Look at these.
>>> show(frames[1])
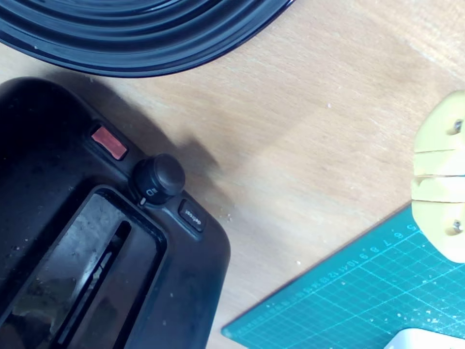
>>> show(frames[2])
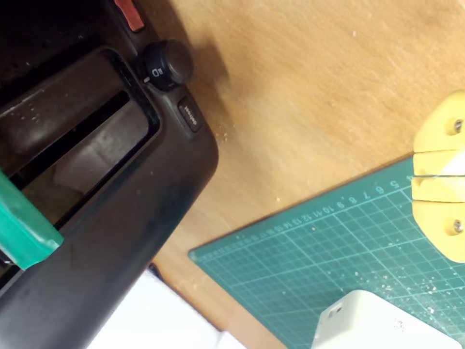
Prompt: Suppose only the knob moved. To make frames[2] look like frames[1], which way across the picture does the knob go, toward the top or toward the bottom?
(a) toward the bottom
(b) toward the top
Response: a

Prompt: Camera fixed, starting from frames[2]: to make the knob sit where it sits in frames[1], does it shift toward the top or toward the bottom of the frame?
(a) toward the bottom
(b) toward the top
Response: a

